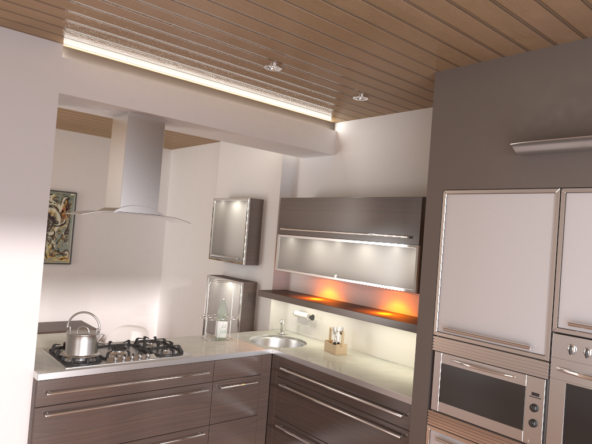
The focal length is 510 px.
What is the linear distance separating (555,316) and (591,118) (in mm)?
865

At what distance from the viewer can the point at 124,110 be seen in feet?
10.3

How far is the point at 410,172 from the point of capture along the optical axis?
143 inches

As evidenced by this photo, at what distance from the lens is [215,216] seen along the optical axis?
16.3 feet

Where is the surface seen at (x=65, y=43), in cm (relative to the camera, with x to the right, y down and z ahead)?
(-126, -98, 281)

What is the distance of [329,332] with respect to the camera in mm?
4117

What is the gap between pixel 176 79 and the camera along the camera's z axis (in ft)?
10.9

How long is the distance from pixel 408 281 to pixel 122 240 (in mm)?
4000

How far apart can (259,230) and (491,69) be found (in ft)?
8.53

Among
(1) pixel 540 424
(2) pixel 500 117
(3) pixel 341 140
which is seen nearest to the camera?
(1) pixel 540 424

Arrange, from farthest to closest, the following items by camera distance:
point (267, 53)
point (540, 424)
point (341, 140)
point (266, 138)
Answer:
point (341, 140) > point (266, 138) > point (267, 53) > point (540, 424)

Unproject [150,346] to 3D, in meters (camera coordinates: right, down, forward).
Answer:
(-1.00, 0.85, 3.50)

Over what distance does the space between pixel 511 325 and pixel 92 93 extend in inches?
100

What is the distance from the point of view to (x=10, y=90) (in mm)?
2671

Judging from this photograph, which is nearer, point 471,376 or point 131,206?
point 471,376

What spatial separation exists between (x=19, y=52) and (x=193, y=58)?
895 millimetres

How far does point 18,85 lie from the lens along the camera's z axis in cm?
269

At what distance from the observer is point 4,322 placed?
2.69m

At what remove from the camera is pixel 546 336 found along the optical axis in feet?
7.45

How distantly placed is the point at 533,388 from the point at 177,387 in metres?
2.09

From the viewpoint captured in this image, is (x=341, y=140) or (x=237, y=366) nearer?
(x=237, y=366)

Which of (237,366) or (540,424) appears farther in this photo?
(237,366)

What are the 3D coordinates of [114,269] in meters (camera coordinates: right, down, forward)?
(-2.13, 0.55, 6.04)
